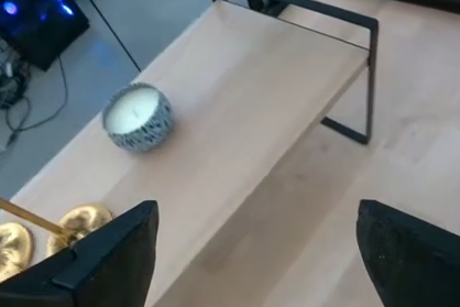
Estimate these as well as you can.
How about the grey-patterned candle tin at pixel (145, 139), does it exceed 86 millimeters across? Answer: no
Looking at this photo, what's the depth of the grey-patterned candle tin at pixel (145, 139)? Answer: 306 millimeters
